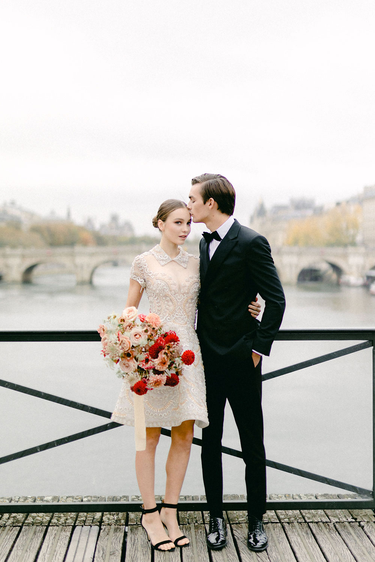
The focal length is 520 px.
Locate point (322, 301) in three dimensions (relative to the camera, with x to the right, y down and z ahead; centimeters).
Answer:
(1042, 160, 3991)

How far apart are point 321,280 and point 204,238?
146 feet

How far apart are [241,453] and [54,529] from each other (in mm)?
910

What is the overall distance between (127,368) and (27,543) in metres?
0.91

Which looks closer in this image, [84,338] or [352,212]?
[84,338]

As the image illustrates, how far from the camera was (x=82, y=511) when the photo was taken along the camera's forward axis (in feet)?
8.05

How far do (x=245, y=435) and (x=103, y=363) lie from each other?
28.2 metres

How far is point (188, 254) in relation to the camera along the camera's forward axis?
2.27 meters

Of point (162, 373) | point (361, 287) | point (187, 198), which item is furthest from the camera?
point (361, 287)

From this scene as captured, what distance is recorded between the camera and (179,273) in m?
2.23

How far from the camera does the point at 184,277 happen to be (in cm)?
222

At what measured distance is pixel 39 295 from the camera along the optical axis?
4403cm

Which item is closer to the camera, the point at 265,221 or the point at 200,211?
the point at 200,211

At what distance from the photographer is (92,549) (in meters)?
2.18

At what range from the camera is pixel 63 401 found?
8.16ft

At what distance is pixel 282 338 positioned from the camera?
7.90ft

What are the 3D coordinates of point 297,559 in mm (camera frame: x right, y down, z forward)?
(447, 1133, 2105)

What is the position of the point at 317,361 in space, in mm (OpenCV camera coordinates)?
(630, 393, 2518)

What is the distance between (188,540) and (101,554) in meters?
0.36

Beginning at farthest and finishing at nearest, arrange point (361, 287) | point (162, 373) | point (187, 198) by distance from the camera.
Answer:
point (361, 287) > point (187, 198) > point (162, 373)

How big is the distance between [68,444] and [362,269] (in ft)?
110

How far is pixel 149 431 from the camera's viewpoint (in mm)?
2236

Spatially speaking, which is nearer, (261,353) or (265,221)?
(261,353)
